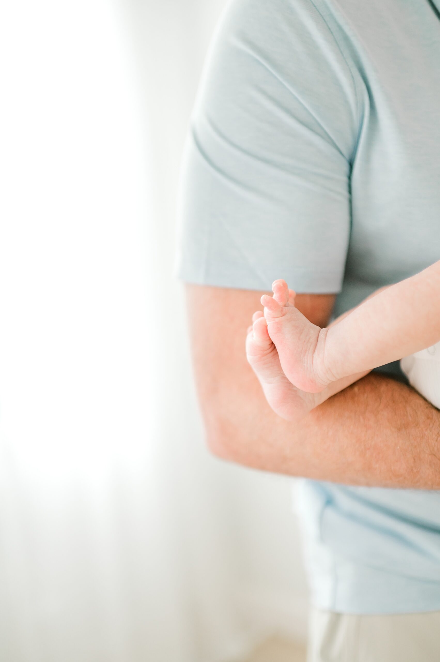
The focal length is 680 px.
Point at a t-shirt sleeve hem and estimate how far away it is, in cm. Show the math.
Position in the image: (262, 281)
Opposite edges: (172, 273), (341, 283)
Apparent span = √((341 - 172)² + (283 - 273)²) = 169 px
True span ≈ 16.5 cm
Depth = focal length × true span / apparent span = 680 × 16.5 / 169 = 66.4 cm
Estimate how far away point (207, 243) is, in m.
0.677
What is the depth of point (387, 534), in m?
0.699
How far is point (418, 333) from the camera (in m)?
0.554
